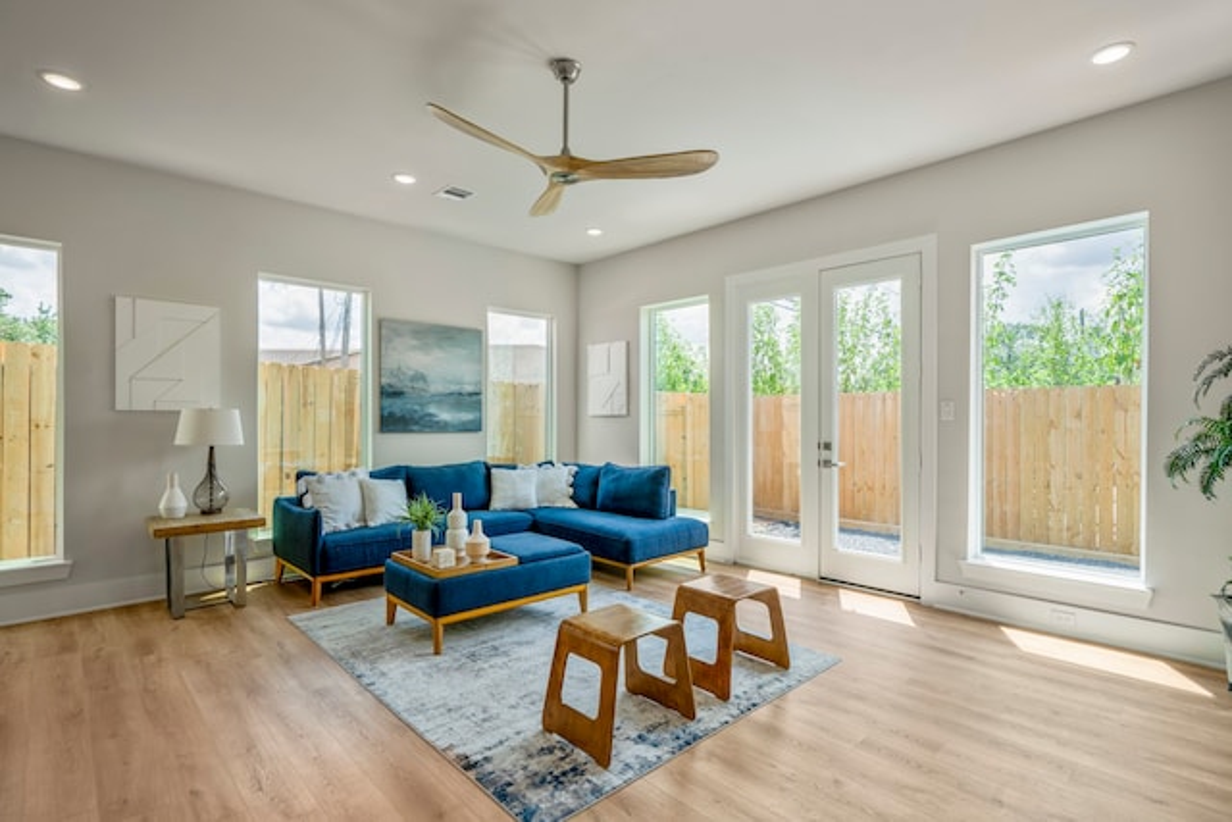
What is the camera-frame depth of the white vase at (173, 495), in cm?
403.1
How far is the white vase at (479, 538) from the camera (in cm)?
360.0
